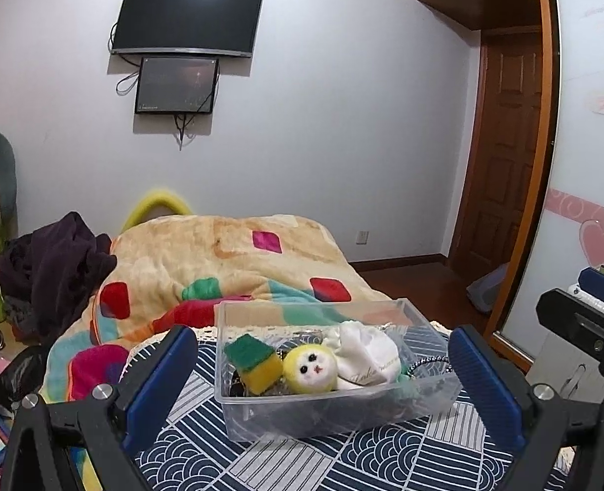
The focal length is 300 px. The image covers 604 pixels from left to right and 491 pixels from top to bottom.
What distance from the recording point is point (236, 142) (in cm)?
149.9

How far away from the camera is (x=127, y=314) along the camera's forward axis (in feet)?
1.935

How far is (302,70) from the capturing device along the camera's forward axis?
1.467 m

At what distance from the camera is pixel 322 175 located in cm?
175.2

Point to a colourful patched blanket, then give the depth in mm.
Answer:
(224, 262), 747 mm

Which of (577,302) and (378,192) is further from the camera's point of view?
(378,192)

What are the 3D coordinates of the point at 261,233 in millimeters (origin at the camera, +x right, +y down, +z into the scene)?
(-120, -36, 897)

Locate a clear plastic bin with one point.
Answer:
[338, 416]

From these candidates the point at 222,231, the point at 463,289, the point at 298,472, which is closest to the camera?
the point at 298,472

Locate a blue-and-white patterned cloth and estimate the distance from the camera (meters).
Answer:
[323,480], 0.212 meters

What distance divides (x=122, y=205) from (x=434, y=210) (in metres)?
2.144

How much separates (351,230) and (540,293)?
4.035 ft

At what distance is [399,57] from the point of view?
5.329 ft

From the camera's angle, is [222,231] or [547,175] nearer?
[222,231]

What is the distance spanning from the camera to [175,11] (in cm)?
105.0

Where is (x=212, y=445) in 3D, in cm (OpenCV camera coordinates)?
(-8.9, 18.9, 23.3)

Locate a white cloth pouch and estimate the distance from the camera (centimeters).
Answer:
(366, 358), 26.5 centimeters

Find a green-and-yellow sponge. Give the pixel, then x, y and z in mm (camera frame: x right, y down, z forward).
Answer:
[252, 361], at (-43, 99, 246)

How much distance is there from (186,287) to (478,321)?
166.5cm

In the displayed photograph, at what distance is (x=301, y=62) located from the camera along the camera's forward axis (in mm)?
1446

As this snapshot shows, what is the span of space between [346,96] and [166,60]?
1.024m

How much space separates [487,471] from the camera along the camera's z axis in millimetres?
200
